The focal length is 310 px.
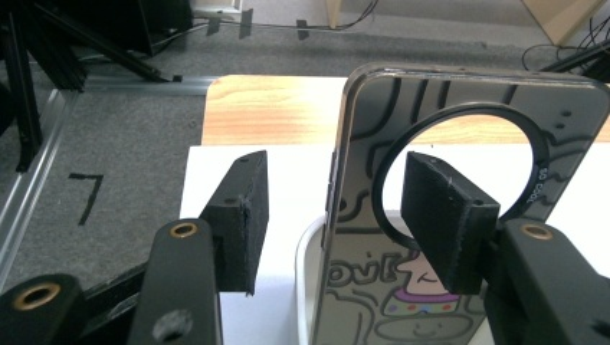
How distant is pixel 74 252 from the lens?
0.844 metres

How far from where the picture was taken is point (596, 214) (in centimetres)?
25.5

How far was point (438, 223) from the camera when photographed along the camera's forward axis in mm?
84

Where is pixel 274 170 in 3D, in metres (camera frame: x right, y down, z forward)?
(-0.023, -0.001, 0.247)

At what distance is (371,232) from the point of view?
0.361 feet

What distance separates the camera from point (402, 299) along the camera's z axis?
0.131 m

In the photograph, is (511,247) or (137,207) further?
(137,207)

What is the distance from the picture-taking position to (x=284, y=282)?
20.3cm

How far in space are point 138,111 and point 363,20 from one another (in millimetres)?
1121

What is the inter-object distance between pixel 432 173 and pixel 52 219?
1.106 metres

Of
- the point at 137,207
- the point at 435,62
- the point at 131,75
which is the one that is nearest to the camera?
the point at 137,207

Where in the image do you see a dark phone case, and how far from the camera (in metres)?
[576, 137], 0.094 metres

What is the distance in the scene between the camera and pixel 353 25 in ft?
4.912

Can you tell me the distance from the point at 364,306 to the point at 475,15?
200.7 cm

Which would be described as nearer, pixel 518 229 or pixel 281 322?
pixel 518 229

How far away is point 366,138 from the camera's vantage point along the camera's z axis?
3.59 inches

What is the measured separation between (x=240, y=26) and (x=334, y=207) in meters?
1.520

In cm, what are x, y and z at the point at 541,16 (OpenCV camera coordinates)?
(131.1, -85.6, 170.1)
